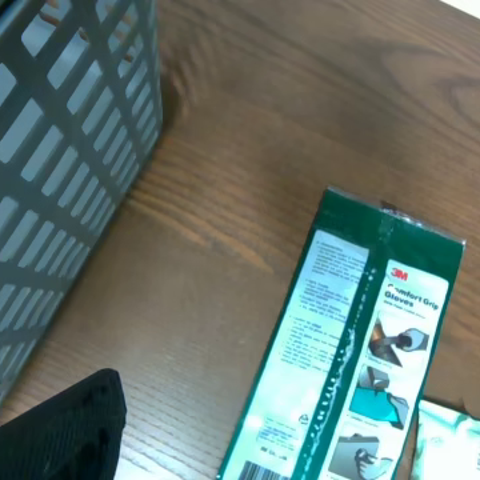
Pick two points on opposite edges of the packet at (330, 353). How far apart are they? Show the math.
True span ≈ 13.4 cm
Endpoints: (274, 332), (421, 387)
Apparent span = √((421 − 274)² + (387 − 332)²) = 157 px
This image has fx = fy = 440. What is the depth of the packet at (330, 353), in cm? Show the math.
Distance from the camera = focal length × true span / apparent span = 440 × 13.4 / 157 = 37.6 cm
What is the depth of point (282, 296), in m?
0.378
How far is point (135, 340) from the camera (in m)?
0.352
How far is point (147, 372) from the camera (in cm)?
34.9
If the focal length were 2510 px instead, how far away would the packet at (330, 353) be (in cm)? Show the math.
Distance from the camera = focal length × true span / apparent span = 2510 × 13.4 / 157 = 214.2 cm
